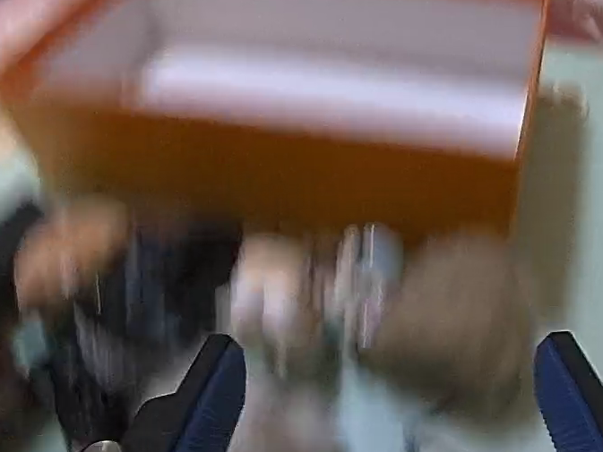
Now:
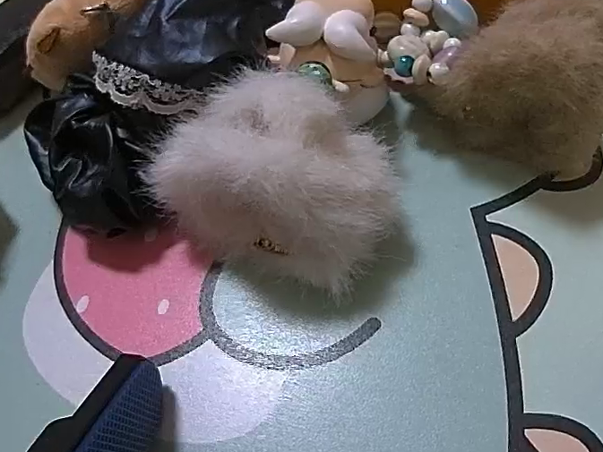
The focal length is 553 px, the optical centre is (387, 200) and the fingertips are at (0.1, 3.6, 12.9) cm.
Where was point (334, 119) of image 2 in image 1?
[275, 409]
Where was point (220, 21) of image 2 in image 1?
[176, 291]
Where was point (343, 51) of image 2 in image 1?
[282, 334]
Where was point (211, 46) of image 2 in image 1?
[170, 316]
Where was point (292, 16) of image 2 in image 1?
[236, 300]
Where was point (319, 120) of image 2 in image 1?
[262, 415]
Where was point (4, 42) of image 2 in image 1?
out of view
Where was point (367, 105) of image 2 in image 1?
[309, 361]
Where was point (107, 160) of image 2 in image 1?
[95, 414]
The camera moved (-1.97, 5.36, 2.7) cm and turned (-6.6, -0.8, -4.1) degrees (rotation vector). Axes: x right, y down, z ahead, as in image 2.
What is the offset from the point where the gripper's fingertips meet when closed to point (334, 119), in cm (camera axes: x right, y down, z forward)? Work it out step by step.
Match in image 1: (275, 409)
Lens distortion: too large to triangulate
Depth ≈ 11.4 cm
Right of the camera = (x − centre x) × depth ÷ focal length = (334 − 387) × 11.4 ÷ 553 = -1.1 cm
Down from the camera = (y − centre y) × depth ÷ focal length = (119 − 200) × 11.4 ÷ 553 = -1.7 cm
Offset = (right, down, depth) − fingertips = (-1.1, -1.7, 11.4) − (0.1, 3.6, 12.9) = (-1.2, -5.3, -1.5) cm
Between the fingers? no
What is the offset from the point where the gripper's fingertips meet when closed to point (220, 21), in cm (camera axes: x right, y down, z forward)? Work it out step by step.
Match in image 1: (176, 291)
Lens distortion: too large to triangulate
Depth ≈ 12.6 cm
Right of the camera ≈ -4.1 cm
Down from the camera ≈ -4.4 cm
Offset = (right, down, depth) − fingertips = (-4.1, -4.4, 12.6) − (0.1, 3.6, 12.9) = (-4.2, -8.0, -0.3) cm
Between the fingers? no
